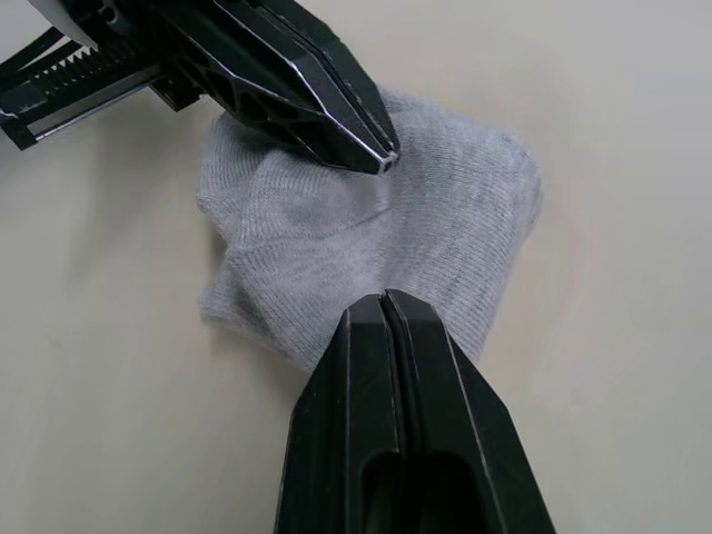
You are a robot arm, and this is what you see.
Q1. Find out if the spot at pixel (139, 26) is farther than 30cm from the camera
A1. No.

Q2. Measure how far the spot at pixel (345, 62) and the spot at pixel (391, 181) are from each other.
A2. Approx. 3.5cm.

Q3. Checking: how far is the spot at pixel (393, 196) from my camera right now?
A3. Approx. 12.7cm.

Q4. Tell which is farther away: the spot at pixel (478, 395) or the spot at pixel (218, 189).
A4. The spot at pixel (218, 189).

Q5. Please estimate how far the spot at pixel (393, 196) lies from the spot at pixel (478, 395).
A5. Approx. 7.5cm.

